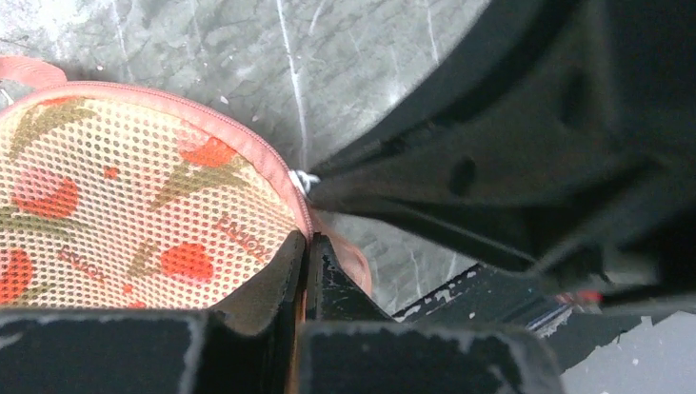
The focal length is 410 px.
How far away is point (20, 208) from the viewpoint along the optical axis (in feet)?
0.50

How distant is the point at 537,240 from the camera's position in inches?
4.40

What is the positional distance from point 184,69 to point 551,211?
172mm

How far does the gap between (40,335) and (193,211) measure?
0.12 metres

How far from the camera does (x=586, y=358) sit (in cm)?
30.0

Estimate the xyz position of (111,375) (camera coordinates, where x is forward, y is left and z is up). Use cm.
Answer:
(3.1, 1.8, -1.4)

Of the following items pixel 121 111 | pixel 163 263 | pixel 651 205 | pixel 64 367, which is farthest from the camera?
pixel 163 263

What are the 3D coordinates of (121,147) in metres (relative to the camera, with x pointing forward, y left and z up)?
(0.142, 0.081, 0.018)

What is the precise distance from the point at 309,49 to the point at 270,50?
0.02 meters

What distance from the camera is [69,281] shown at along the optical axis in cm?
16.6

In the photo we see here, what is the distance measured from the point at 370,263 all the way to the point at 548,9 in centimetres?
19.3

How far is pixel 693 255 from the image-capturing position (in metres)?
0.08

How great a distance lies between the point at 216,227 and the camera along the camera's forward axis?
0.503ft

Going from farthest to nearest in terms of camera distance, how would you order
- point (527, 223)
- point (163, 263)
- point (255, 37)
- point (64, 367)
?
point (255, 37), point (163, 263), point (527, 223), point (64, 367)

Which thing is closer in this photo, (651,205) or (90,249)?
(651,205)

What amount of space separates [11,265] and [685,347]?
43.1 cm

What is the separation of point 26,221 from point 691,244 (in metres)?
0.21

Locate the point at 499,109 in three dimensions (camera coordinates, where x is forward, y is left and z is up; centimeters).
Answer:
(7.7, -2.8, 1.6)

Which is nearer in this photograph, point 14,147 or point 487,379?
point 487,379

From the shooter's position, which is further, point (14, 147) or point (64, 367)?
point (14, 147)

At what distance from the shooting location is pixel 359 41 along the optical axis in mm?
209

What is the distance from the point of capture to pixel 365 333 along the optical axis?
34 millimetres

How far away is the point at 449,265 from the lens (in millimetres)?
258
